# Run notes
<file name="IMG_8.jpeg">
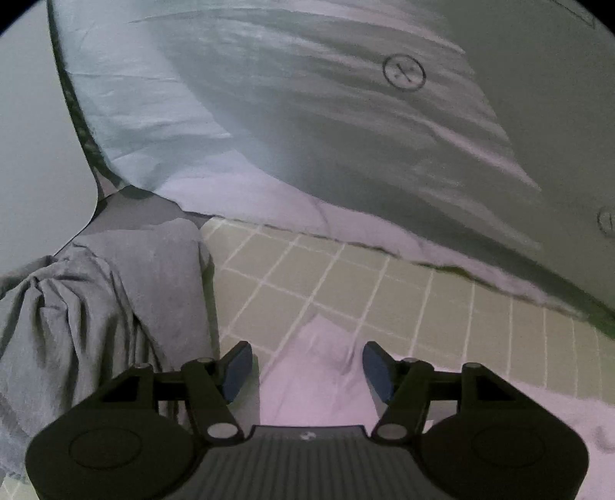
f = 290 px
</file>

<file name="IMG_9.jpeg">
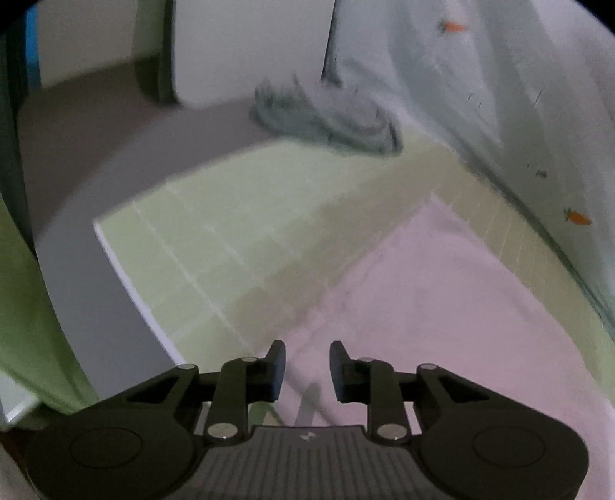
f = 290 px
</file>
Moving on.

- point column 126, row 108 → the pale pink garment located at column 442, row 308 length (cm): 58.8
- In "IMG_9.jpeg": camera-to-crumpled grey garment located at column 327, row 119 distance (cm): 39.1
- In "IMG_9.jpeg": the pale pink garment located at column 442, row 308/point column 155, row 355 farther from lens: pale pink garment located at column 442, row 308
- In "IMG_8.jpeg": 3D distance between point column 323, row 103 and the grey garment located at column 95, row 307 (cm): 20.5
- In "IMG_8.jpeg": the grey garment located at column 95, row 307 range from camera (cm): 12.8
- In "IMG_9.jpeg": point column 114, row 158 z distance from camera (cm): 30.6
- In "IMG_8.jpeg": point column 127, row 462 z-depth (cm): 4.2
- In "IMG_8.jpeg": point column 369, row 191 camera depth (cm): 22.8
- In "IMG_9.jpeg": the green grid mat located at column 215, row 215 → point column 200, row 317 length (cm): 11.5
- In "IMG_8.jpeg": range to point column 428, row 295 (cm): 19.9
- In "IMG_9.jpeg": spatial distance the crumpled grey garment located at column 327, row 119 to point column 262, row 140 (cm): 10.3
